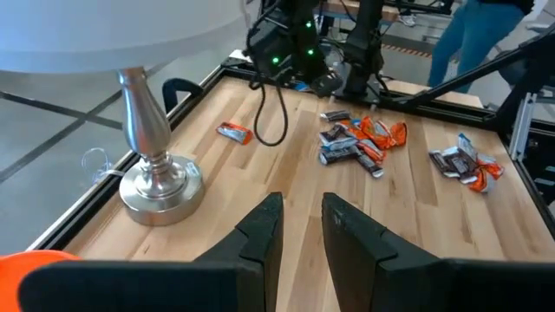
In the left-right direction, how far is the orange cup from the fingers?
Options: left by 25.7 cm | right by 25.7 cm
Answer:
left by 25.7 cm
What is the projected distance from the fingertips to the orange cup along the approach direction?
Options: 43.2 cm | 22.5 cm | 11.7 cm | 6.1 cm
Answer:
11.7 cm
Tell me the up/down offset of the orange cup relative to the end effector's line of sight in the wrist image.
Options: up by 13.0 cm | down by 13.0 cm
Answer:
down by 13.0 cm
